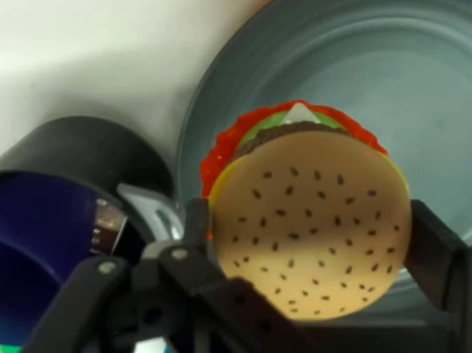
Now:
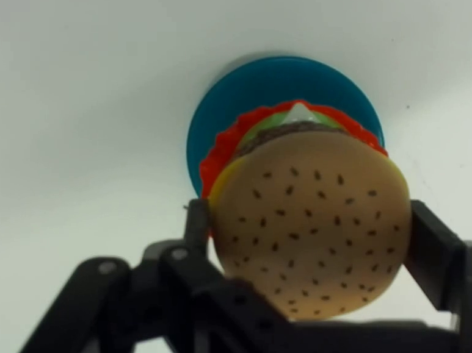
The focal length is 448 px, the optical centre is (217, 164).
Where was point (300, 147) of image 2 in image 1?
moved
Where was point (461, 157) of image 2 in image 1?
out of view
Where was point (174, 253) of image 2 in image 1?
on the gripper
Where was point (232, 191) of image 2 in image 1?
moved
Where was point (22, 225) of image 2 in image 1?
out of view
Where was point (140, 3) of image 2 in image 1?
out of view
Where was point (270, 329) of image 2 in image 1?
on the gripper
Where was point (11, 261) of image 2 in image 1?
out of view
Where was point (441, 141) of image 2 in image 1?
out of view
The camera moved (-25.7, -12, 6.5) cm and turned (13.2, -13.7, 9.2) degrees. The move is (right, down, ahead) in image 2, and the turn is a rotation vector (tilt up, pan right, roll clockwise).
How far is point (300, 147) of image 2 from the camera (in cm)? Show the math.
In image 1: it moved, so can't triangulate
Depth by eye: about 13.9 cm
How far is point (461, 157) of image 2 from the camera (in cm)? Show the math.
In image 1: out of view, so can't triangulate
Depth by eye: about 21.9 cm
